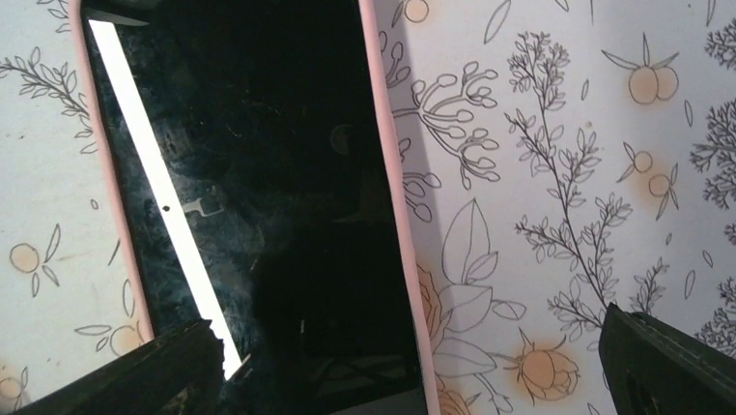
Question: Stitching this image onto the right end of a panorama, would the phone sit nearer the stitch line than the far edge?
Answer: Yes

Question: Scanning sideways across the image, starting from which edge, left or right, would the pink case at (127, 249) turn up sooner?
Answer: Left

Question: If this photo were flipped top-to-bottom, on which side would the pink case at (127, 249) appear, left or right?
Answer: Left

